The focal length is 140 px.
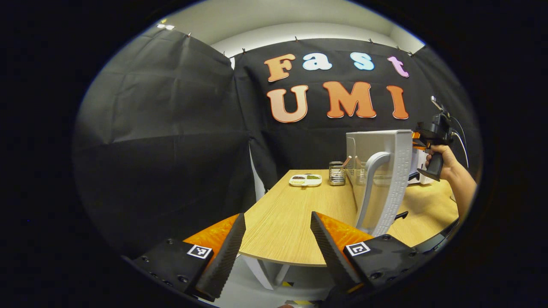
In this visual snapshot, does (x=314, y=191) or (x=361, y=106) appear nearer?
(x=314, y=191)

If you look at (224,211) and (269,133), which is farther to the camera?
(269,133)

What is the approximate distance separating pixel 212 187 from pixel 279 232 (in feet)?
1.887

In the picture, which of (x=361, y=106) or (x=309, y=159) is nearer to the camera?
(x=361, y=106)

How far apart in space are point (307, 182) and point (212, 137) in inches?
23.45

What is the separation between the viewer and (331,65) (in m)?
0.761

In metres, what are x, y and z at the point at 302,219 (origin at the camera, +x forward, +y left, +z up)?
(0.357, -0.085, -0.215)

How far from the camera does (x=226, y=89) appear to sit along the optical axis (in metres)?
0.885

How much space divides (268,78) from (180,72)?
2.285 feet

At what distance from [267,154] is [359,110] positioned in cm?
83.4

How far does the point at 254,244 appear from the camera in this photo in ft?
0.839

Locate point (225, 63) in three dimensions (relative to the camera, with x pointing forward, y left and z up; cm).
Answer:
(89.5, 41.6, 91.7)

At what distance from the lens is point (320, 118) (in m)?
0.896

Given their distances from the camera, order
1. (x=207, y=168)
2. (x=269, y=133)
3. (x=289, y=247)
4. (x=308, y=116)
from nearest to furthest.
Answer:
1. (x=289, y=247)
2. (x=207, y=168)
3. (x=308, y=116)
4. (x=269, y=133)

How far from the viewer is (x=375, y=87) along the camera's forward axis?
2.147ft

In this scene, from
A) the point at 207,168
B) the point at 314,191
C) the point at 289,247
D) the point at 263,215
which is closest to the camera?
the point at 289,247

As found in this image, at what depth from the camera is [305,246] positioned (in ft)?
0.767

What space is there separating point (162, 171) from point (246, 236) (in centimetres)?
46.9

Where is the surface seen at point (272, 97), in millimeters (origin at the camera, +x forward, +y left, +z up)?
(980, 8, 511)

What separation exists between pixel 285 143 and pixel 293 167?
0.764 ft

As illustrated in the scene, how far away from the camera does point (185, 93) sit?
0.553 meters

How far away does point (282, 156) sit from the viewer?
1.108 metres

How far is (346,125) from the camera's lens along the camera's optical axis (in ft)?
2.706
